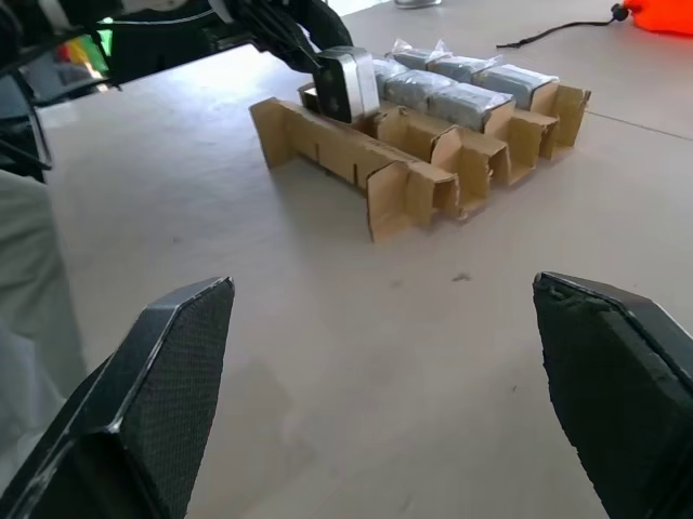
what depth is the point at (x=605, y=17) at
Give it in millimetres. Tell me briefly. The point at (x=605, y=17) has a depth from the camera of 469 mm.
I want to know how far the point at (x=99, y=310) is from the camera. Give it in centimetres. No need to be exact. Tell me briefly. From the viewpoint of this photo, the point at (x=99, y=310) is 25 cm away.
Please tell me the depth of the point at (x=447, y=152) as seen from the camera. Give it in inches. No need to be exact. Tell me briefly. The distance from the camera to the point at (x=447, y=152) is 10 in.
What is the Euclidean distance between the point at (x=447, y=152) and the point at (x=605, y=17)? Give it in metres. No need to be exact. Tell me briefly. The distance from the point at (x=447, y=152) to the point at (x=605, y=17) is 0.37 m.
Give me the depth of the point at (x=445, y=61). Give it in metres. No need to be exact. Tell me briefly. The camera is separated from the point at (x=445, y=61) by 0.32 m.
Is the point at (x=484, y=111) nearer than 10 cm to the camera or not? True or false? False
